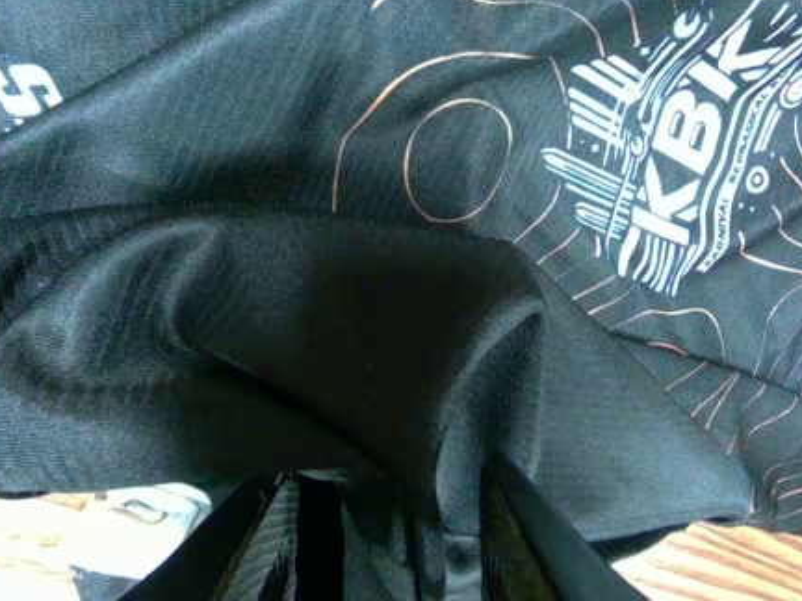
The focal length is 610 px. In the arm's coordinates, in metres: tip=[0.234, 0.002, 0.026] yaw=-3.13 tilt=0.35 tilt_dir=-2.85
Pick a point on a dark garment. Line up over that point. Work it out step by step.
Dark garment: pixel (459, 195)
Going straight down, the gripper lands at: (387, 481)
Gap right in the image ≈ 0.028 m
Gap up in the image ≈ 0.036 m
Image right, in the arm's axes = (cos(yaw), sin(yaw)) = (cos(-3.13), sin(-3.13)) = (-1.000, -0.012)
Image up, in the arm's axes = (-sin(yaw), cos(yaw)) = (0.012, -1.000)
Move = gap right · image right + gap up · image up = 0.028 · (-1.000, -0.012) + 0.036 · (0.012, -1.000) = (-0.028, -0.036) m
New position = tip + move = (0.234, 0.002) + (-0.028, -0.036) = (0.206, -0.034) m
Distance to move = √((-0.028)² + (-0.036)²) = 0.046 m
Lined up already (within 0.02 m)? 0.046 ≥ 0.02, so no
